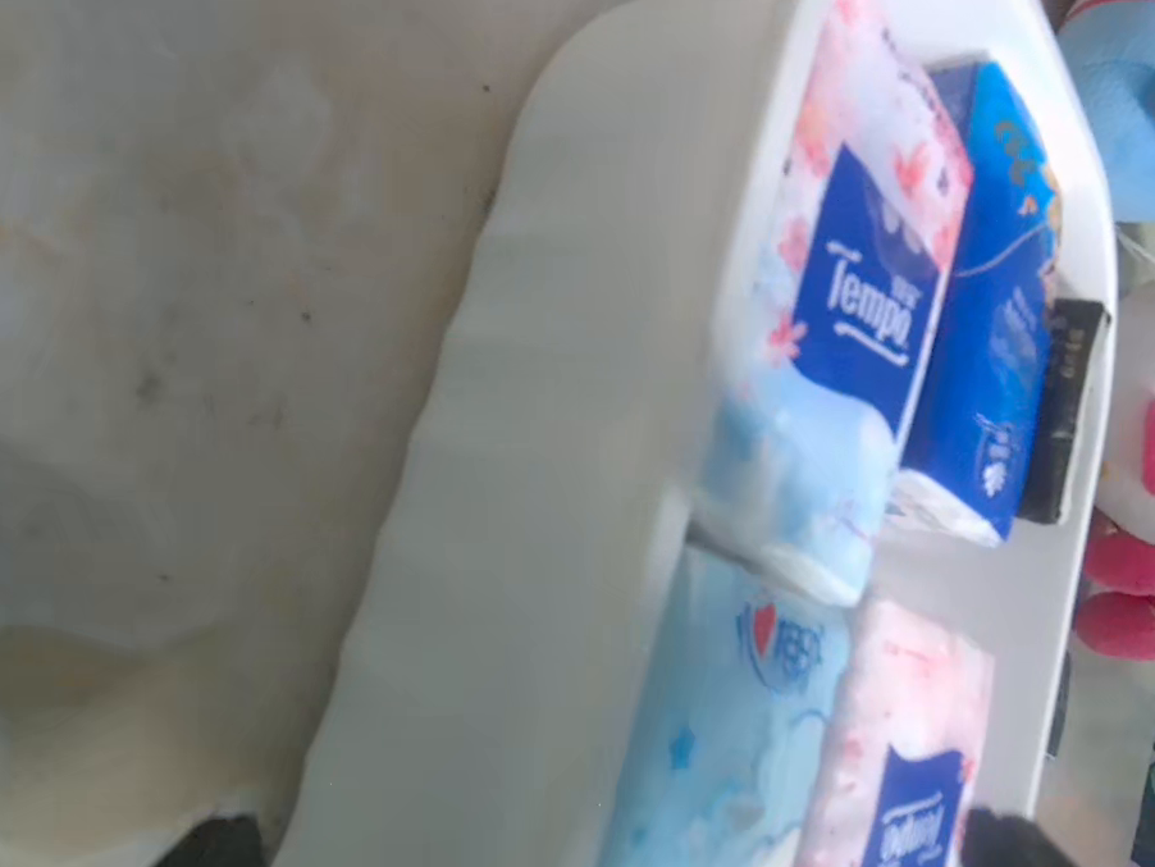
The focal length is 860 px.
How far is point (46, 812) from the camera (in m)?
0.107
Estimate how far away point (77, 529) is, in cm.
10.6
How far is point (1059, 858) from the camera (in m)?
0.084
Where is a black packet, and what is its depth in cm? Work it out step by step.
Location: (1068, 414)
Edge pixels: (1045, 523), (1079, 298)
Apparent size = √((1079 - 1045)² + (523 - 298)²) = 228 px
Real size ≈ 4.5 cm
Distance = focal length · real size / apparent size = 860 · 4.5 / 228 = 17.0 cm
